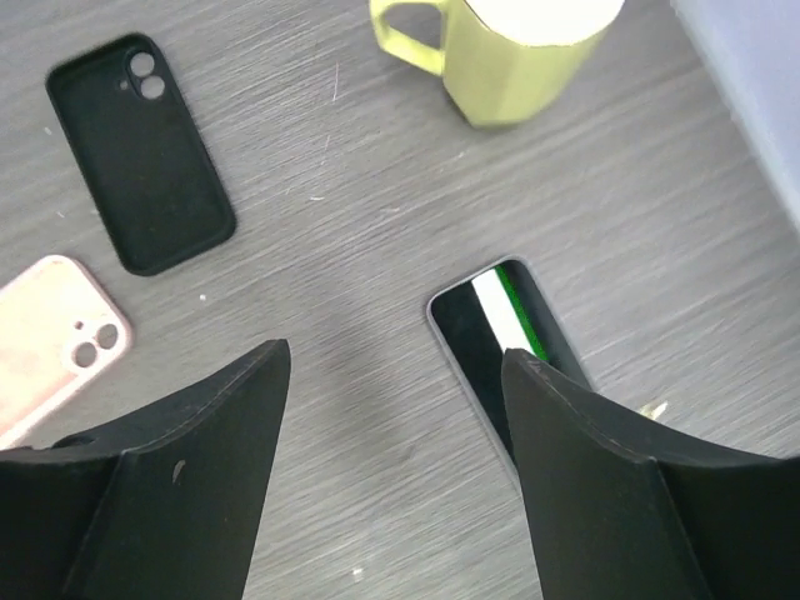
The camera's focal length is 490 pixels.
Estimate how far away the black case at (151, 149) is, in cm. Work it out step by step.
Real size: about 7.7 cm
Edge pixels: (85, 179), (196, 130)
Size in the image = sqrt((196 - 85)^2 + (179 - 130)^2) = 121 px
Distance = focal length * real size / size in the image = 490 * 7.7 / 121 = 31.2 cm
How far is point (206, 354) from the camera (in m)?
0.304
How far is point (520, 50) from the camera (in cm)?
21.7
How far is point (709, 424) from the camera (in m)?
0.305
